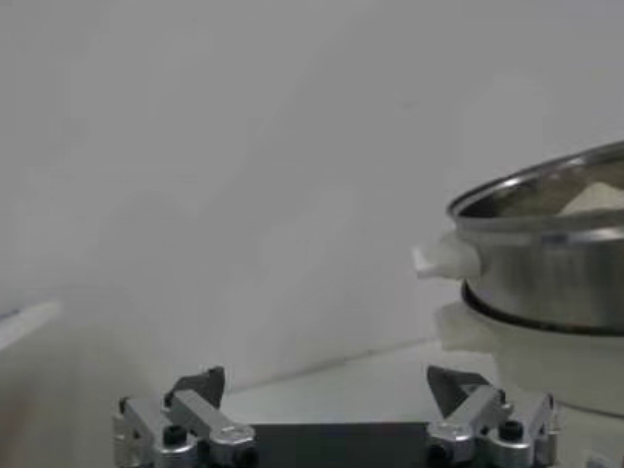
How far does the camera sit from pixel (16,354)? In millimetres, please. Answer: Around 768 mm
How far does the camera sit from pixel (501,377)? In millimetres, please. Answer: Around 394 mm
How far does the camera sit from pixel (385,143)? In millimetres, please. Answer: Around 691 mm
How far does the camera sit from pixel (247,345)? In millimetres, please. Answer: Around 743 mm
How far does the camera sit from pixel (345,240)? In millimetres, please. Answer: Around 712 mm
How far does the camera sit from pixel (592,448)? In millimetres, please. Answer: Around 317 mm
